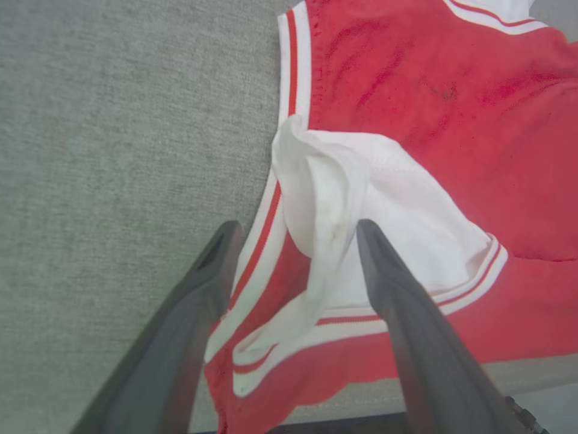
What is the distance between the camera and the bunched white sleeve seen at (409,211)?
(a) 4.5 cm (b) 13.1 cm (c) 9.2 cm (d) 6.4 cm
(b)
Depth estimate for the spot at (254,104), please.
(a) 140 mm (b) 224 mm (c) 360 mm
(a)
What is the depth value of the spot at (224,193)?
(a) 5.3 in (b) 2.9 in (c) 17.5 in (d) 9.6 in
(a)
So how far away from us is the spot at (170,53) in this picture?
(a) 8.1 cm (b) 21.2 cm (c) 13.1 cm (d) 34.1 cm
(c)
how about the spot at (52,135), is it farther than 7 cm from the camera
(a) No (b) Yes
(b)
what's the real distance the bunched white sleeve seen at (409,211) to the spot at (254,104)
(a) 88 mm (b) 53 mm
(a)
